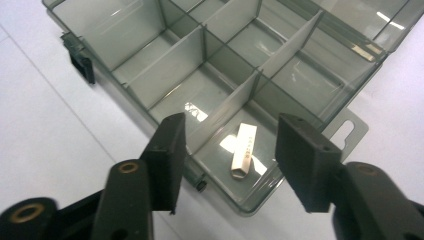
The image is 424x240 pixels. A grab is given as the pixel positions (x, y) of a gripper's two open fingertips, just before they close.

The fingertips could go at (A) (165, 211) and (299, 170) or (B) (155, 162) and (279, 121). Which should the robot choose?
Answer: A

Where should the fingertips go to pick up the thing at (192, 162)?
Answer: [[217, 225], [231, 165]]

